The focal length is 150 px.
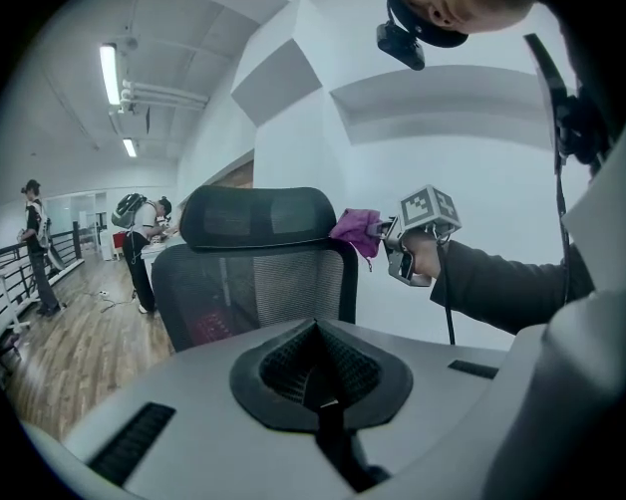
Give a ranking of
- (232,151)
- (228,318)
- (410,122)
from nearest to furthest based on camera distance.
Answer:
1. (228,318)
2. (410,122)
3. (232,151)

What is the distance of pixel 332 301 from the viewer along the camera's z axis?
437mm

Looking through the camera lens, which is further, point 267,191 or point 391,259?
point 267,191

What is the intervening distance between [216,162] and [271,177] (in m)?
1.051

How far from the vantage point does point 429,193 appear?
187mm

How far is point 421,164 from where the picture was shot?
397 millimetres

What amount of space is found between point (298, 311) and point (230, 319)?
0.551ft

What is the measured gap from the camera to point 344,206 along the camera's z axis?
56.2 cm

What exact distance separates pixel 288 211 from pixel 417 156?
471 mm

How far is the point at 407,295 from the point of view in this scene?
49.0 cm

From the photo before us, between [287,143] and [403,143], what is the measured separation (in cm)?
42.4

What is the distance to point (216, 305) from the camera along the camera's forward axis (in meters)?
0.298

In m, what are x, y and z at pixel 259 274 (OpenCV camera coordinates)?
(-0.132, 0.061, 0.359)

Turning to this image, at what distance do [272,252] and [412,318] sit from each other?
0.549 meters

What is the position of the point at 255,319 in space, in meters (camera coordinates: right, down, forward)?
(-0.136, 0.165, 0.328)

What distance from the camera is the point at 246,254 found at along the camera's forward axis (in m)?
0.351

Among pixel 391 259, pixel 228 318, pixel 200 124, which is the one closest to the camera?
pixel 391 259

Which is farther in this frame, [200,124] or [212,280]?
[200,124]

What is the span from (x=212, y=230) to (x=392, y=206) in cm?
55.6

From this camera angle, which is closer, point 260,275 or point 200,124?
point 260,275

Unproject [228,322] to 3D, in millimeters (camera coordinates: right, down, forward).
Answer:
(-192, 167, 301)

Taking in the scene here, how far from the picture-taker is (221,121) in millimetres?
1033

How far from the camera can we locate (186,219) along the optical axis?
251 millimetres
